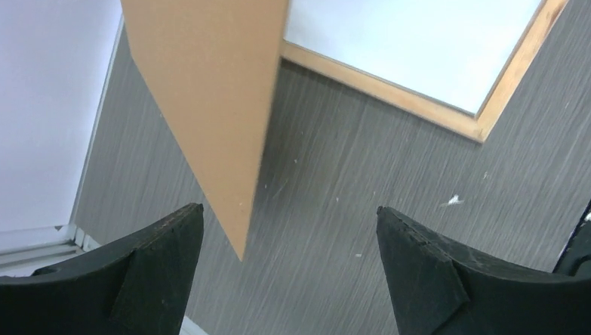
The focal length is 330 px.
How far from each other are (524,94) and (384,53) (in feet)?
0.476

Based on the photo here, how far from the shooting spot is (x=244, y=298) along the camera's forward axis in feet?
1.463

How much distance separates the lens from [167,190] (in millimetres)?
519

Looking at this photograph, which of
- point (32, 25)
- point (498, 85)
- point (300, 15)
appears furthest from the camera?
point (32, 25)

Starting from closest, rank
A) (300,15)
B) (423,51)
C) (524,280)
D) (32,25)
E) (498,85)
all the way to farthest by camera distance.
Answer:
(524,280), (498,85), (423,51), (300,15), (32,25)

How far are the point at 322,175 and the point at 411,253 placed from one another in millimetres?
292

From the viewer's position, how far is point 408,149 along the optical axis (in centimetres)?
35.3

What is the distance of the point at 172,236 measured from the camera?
0.111 metres

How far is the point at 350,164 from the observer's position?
38.2 cm

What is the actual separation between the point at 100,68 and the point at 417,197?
592mm

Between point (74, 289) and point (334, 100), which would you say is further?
point (334, 100)

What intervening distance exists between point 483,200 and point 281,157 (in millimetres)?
233

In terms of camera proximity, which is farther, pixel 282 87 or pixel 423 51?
pixel 282 87

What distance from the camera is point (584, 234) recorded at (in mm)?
285

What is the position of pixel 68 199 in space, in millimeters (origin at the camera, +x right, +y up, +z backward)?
(-456, -64, -647)

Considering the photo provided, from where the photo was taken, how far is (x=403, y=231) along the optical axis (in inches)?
4.50

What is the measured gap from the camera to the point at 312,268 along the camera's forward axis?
0.401 meters

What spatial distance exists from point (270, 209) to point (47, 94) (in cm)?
44.4

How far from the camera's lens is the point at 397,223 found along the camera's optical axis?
122 millimetres

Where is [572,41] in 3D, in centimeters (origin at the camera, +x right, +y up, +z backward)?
(25.0, 11.3, -29.3)

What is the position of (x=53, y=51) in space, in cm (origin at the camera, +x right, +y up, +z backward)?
(-39.8, 19.0, -53.3)

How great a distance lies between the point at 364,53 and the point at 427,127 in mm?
113

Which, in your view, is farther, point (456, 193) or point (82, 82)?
point (82, 82)
